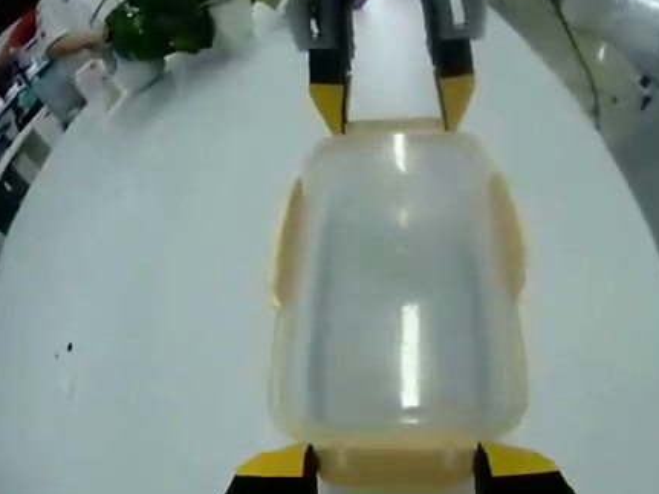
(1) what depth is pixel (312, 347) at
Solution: 18.5 cm.
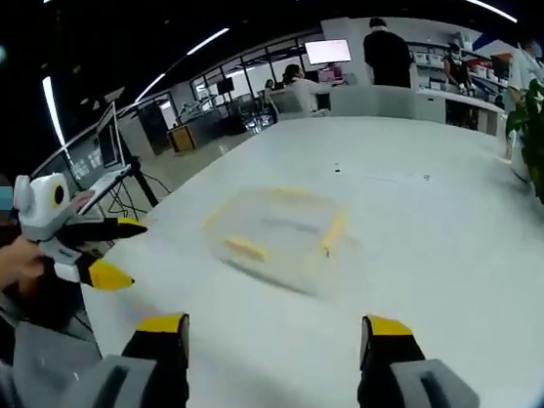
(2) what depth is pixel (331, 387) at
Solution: 12.9 cm.
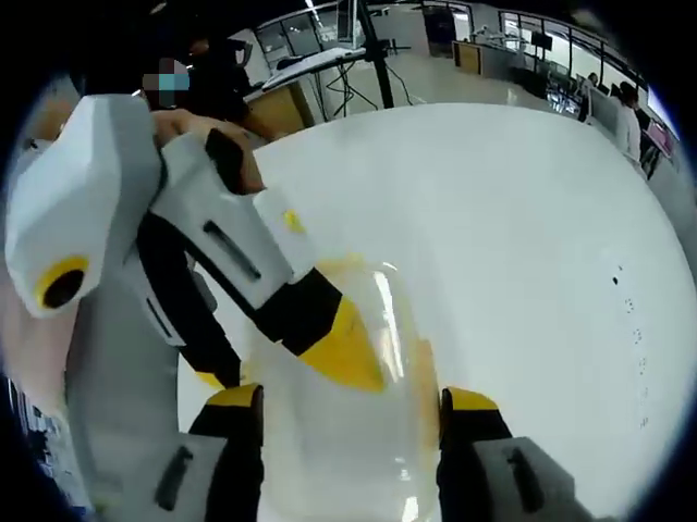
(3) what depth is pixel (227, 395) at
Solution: 8.5 cm.
